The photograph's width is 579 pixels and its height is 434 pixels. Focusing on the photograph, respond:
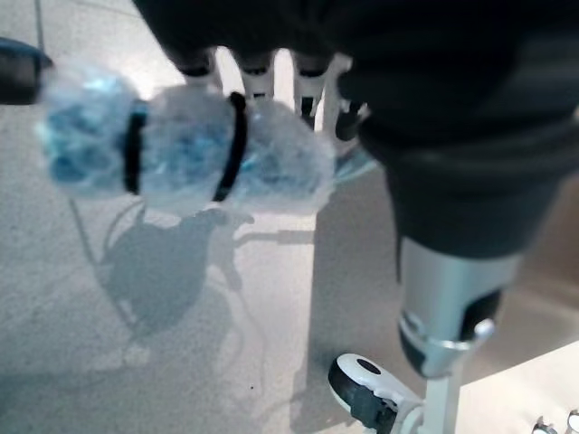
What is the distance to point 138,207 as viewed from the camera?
37.0 cm

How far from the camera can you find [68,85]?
6.9cm

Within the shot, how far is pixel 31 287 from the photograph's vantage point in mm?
331

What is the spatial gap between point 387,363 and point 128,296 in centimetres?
49.4

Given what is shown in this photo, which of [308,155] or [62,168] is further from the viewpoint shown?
[308,155]

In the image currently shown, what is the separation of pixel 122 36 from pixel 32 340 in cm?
38.6

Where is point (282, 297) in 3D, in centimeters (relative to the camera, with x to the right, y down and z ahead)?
(-1.9, 10.6, 46.7)

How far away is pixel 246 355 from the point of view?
450 mm

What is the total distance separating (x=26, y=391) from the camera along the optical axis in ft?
1.108

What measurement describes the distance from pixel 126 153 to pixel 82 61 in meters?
0.383

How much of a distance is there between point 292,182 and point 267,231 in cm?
35.4

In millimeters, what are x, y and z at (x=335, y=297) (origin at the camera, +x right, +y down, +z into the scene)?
(74, 117, 511)

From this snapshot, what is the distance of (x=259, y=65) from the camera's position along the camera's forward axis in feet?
0.427

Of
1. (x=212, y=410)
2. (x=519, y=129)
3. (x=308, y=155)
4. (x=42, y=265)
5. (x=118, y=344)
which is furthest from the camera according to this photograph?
(x=212, y=410)

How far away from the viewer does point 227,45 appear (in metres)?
0.087

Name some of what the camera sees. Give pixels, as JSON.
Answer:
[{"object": "white caster", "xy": [366, 398]}]

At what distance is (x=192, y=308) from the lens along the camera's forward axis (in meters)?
0.409

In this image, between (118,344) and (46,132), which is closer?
(46,132)
